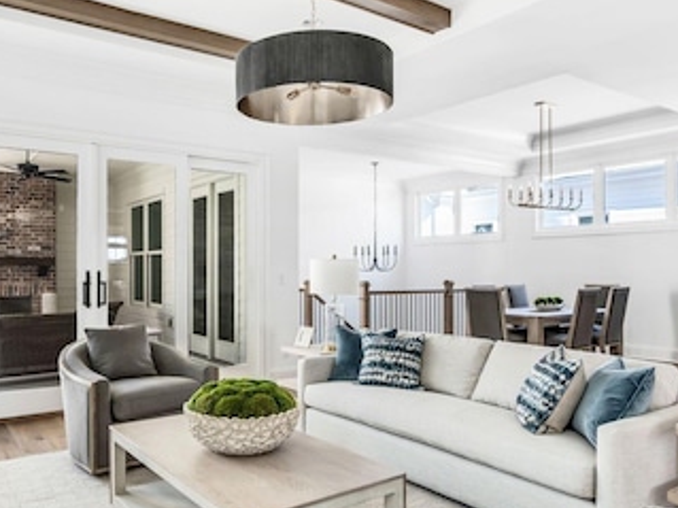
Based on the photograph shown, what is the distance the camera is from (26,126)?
4357mm

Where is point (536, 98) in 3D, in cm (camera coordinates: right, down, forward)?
(193, -155, 649)

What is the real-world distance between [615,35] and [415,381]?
251cm

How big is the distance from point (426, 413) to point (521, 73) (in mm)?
2840

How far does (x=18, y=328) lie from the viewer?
4388mm

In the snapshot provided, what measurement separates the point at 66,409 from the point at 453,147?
570 centimetres

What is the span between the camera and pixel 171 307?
5294 mm

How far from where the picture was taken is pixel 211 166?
5.55m

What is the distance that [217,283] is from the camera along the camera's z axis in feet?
18.6

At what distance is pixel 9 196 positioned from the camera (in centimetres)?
435

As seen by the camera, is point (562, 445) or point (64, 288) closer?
point (562, 445)

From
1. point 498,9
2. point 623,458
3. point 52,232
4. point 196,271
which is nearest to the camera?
point 623,458

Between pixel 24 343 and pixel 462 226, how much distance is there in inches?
276

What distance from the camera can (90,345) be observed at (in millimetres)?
3758

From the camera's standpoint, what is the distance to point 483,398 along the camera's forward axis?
11.4 ft

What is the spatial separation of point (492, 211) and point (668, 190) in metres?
2.36

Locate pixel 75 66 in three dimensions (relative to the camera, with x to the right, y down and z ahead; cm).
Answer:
(-201, -143, 449)

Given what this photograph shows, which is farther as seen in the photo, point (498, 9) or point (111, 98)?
point (111, 98)

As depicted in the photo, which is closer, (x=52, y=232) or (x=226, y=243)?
(x=52, y=232)

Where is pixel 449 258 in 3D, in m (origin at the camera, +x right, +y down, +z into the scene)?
(1.65, 0.06, 9.97)

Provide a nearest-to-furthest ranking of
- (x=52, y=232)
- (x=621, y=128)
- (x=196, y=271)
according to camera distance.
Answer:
(x=52, y=232)
(x=196, y=271)
(x=621, y=128)

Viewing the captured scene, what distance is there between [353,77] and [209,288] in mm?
3716

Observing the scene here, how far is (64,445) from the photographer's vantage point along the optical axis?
382cm
